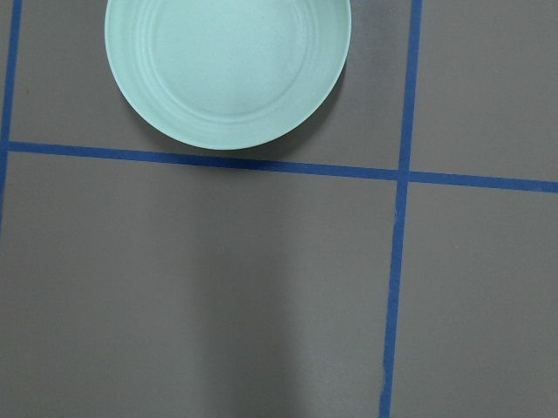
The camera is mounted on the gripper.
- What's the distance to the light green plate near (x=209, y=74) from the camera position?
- 15.5 in.
